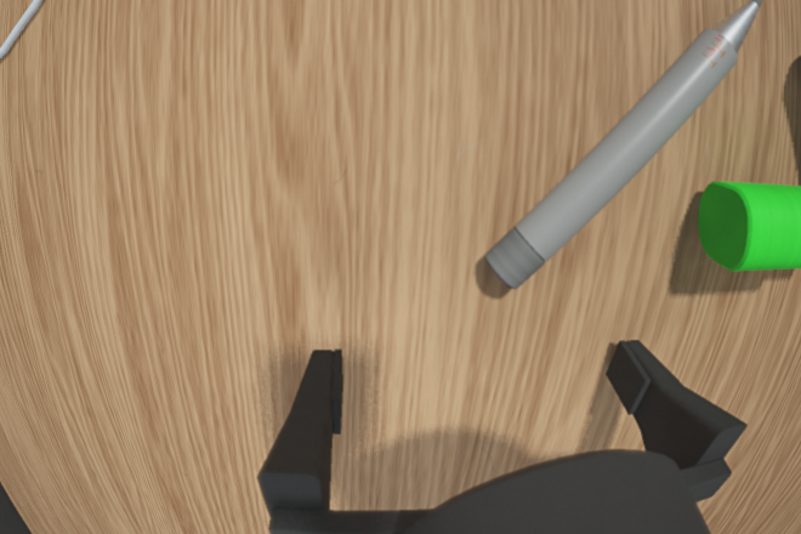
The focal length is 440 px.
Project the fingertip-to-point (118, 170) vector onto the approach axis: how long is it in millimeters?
49
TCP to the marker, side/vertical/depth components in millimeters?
right: 29, up: 65, forward: 5
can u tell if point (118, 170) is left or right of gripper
left
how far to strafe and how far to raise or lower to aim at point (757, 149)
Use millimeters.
right: 86, up: 72
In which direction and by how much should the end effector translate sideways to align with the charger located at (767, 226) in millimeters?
right: 65
